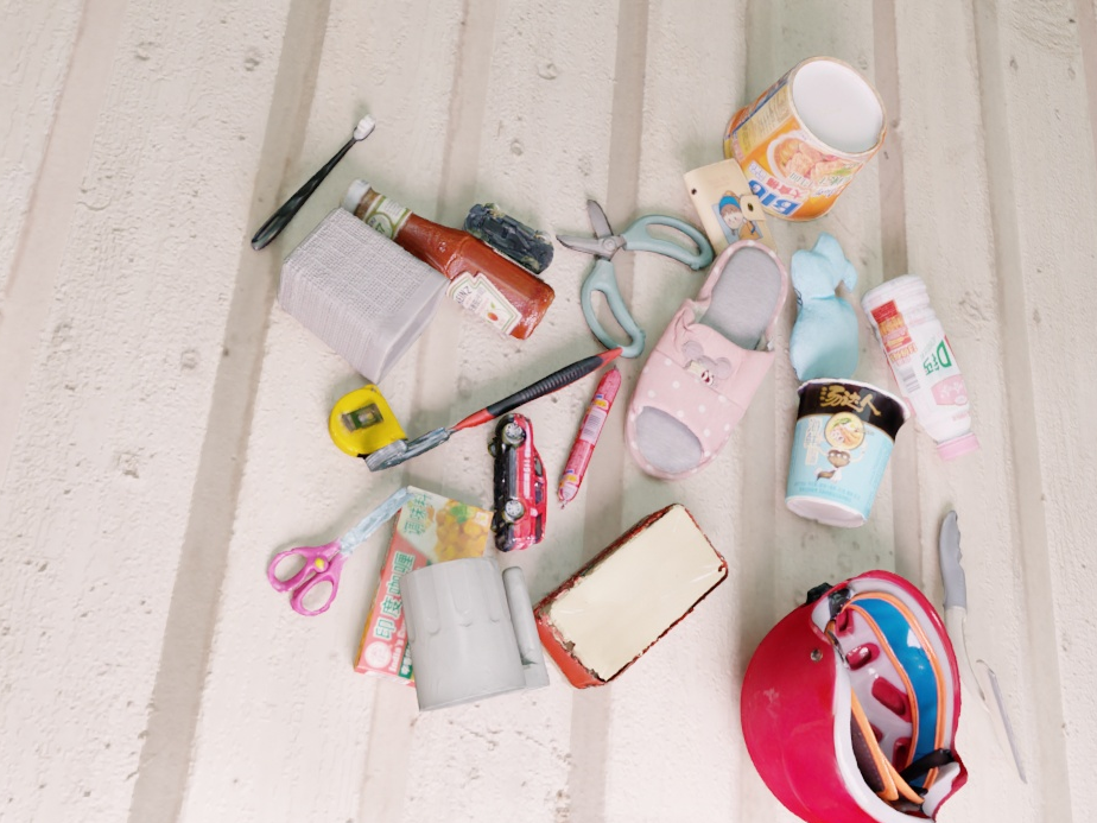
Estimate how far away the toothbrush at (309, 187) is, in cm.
98.0
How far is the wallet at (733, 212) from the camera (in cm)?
113.2
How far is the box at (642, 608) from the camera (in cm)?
93.3
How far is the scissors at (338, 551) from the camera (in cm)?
87.7
